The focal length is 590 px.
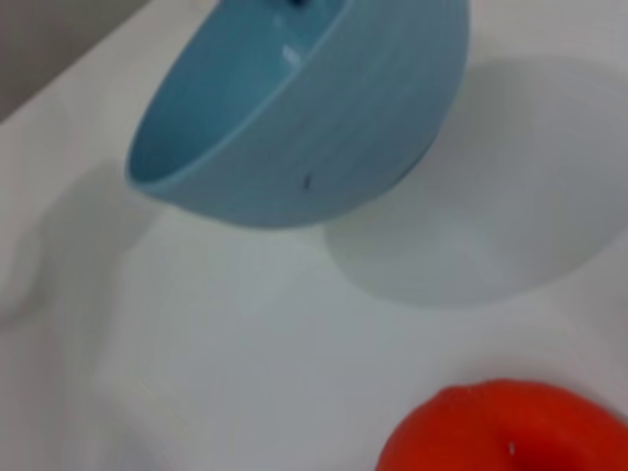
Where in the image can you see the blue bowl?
[305, 118]

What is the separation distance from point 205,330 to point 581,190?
19.0 cm

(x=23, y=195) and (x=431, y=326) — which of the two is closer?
(x=431, y=326)

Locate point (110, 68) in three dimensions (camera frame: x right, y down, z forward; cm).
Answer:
(-19.8, -15.9, 56.6)

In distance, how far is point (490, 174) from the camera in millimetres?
279

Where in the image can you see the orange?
(510, 432)

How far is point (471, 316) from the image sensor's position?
24.1 cm

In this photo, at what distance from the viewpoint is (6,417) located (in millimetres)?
344

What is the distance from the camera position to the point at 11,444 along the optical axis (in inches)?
12.92

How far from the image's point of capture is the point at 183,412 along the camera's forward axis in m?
0.283

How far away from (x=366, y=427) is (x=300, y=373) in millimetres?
42

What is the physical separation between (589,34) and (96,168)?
1.158ft

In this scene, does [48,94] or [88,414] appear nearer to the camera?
[88,414]

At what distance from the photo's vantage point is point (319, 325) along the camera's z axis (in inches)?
10.82

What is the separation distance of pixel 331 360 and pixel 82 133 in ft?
1.168

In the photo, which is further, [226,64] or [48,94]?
[48,94]

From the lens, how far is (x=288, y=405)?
25.8cm

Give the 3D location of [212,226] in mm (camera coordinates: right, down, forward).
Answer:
(-65, -6, 354)

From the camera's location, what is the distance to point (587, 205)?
246 mm
